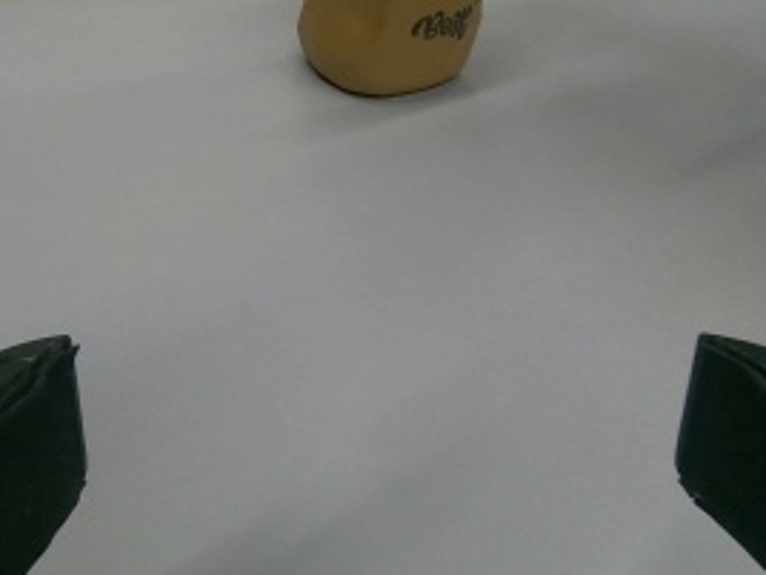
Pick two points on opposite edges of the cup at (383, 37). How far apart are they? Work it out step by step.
Real size ≈ 8.2 cm
Opposite edges: (298, 37), (475, 37)
Size in the image = 475 − 298 = 177 px
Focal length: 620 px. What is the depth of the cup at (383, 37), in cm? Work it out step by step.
Depth = focal length × real size ÷ size in the image = 620 × 8.2 ÷ 177 = 28.7 cm
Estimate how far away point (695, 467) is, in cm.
8.5
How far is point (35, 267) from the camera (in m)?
0.190
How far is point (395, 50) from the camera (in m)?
0.267
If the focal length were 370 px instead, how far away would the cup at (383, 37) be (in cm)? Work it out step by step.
Depth = focal length × real size ÷ size in the image = 370 × 8.2 ÷ 177 = 17.1 cm
